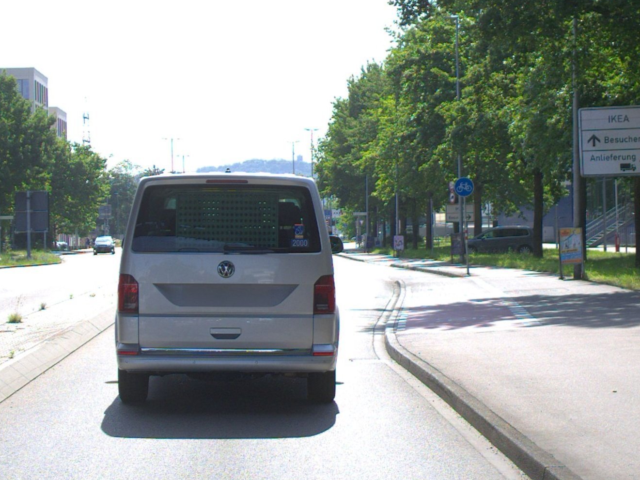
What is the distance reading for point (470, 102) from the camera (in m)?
67.8

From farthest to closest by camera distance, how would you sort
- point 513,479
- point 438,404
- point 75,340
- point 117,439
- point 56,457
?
point 75,340
point 438,404
point 117,439
point 56,457
point 513,479

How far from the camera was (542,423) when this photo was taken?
39.6ft

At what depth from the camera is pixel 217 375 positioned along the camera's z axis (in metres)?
12.7

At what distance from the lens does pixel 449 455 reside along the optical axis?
11.2 m

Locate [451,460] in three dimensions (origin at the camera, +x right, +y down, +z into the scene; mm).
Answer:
(866, 1450, 10986)

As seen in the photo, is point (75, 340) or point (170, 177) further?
point (75, 340)

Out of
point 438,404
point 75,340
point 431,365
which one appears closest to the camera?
point 438,404

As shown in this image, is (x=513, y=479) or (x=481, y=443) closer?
(x=513, y=479)

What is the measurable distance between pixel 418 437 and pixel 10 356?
6.44 m

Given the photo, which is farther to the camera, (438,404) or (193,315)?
(438,404)

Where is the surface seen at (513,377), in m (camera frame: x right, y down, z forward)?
(1.79, 1.26, 15.44)

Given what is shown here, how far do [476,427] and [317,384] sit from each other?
1.26 meters

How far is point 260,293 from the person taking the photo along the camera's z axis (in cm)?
1277

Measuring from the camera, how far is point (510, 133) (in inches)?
2575

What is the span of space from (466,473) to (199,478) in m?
1.69

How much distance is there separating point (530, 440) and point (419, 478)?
46.2 inches

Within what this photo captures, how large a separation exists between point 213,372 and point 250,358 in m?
0.31

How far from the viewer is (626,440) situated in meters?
11.0

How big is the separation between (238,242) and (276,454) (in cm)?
220

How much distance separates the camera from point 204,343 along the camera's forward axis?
1274 cm

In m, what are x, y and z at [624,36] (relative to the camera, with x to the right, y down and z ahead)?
(6.76, -4.49, 37.11)

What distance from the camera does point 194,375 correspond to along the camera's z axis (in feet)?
41.5
